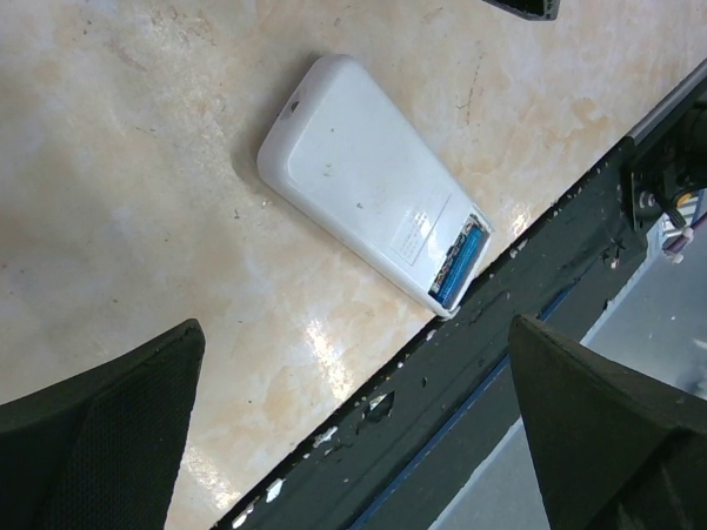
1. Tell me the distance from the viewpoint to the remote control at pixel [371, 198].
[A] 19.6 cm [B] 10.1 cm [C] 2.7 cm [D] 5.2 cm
[A] 19.6 cm
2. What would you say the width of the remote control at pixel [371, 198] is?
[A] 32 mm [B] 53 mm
[B] 53 mm
